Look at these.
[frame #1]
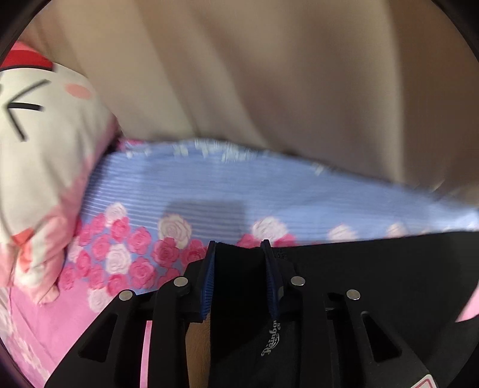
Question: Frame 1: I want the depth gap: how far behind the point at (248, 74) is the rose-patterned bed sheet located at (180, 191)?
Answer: 89 millimetres

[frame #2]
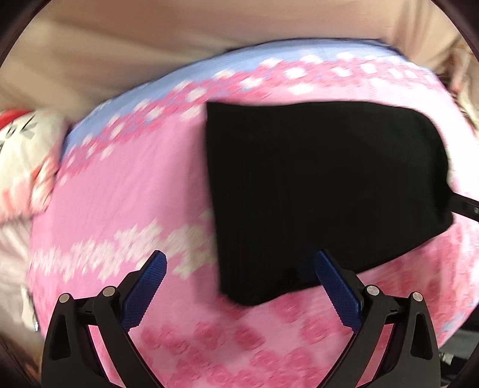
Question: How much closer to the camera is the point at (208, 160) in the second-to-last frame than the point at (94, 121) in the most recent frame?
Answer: 126 millimetres

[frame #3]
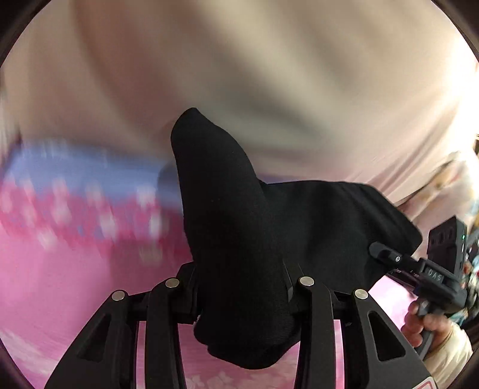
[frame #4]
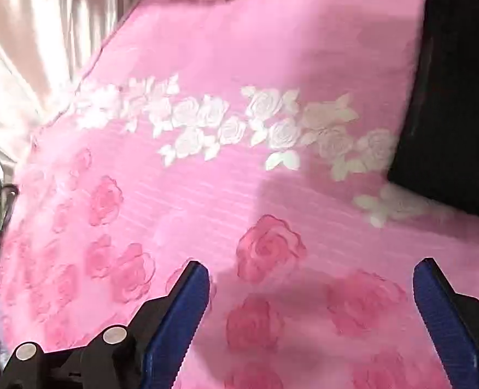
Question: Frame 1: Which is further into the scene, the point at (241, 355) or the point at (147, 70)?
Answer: the point at (147, 70)

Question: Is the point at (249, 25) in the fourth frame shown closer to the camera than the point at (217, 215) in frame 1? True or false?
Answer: false

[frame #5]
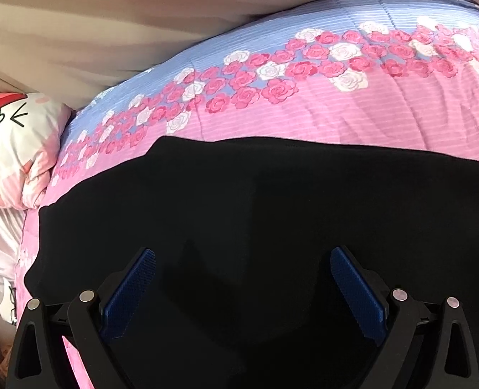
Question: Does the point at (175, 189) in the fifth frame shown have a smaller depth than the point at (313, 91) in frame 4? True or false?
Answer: true

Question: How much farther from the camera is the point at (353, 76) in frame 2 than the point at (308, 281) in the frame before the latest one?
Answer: 86 millimetres

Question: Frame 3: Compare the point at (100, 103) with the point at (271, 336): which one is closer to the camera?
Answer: the point at (271, 336)

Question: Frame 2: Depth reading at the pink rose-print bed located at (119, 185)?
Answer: 252 millimetres

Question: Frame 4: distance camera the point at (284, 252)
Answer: 175 millimetres

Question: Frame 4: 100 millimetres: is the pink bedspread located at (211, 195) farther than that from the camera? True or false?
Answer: true

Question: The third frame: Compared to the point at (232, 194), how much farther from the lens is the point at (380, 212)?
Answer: 91 millimetres

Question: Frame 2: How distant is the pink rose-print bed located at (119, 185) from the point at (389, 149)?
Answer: 402 millimetres

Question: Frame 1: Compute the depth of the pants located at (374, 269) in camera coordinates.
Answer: 154 millimetres

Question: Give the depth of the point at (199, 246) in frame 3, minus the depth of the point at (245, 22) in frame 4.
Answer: -178 millimetres

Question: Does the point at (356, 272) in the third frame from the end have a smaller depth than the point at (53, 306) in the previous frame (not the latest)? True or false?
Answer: true

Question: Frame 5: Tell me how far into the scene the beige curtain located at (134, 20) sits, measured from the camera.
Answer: 236 millimetres

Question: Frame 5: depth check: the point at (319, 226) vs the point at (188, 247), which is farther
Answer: the point at (188, 247)

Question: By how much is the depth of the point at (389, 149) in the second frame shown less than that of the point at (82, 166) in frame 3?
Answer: 92 millimetres

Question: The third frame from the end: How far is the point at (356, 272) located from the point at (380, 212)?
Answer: 113 millimetres

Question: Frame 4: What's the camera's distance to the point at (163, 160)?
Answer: 242 millimetres

